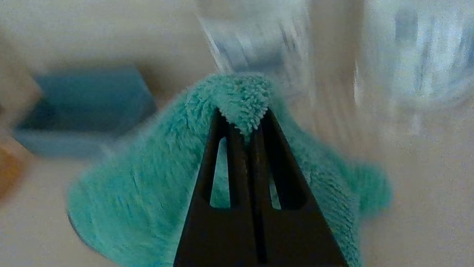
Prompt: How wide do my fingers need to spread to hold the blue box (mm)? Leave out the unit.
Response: 67

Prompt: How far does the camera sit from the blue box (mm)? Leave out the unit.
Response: 280

